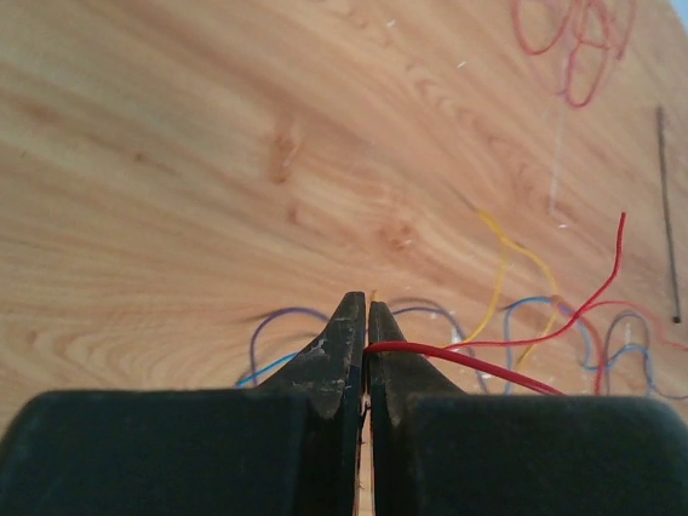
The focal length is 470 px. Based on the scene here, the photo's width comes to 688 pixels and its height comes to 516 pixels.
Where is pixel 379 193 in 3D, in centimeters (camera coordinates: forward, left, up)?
(27.9, -2.1, 3.8)

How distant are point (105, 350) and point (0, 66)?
114 millimetres

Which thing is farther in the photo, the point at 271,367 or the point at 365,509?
the point at 365,509

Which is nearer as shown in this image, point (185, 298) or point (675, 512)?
point (675, 512)

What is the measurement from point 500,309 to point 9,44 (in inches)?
12.32

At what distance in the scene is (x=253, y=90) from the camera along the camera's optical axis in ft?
0.772

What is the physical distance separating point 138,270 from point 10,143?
6.6 cm

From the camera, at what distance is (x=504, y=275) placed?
1.135 ft

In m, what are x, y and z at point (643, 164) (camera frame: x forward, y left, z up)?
(0.487, -0.322, 0.101)

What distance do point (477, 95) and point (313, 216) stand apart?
167mm

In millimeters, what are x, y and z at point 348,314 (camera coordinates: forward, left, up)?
(127, -1, -15)

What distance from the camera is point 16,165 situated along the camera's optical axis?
18.1cm

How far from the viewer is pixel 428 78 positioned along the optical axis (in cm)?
30.4

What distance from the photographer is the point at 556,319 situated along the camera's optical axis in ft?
1.262

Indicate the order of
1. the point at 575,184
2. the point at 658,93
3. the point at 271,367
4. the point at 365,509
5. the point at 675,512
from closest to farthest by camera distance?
1. the point at 675,512
2. the point at 271,367
3. the point at 365,509
4. the point at 575,184
5. the point at 658,93

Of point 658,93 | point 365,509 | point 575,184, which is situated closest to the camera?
point 365,509

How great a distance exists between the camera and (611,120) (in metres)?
0.448

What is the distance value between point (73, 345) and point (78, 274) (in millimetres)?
28

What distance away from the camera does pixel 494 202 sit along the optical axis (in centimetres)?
34.1

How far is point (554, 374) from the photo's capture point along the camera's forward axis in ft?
1.248

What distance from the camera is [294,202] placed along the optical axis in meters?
0.247

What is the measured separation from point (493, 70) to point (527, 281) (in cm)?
16.2
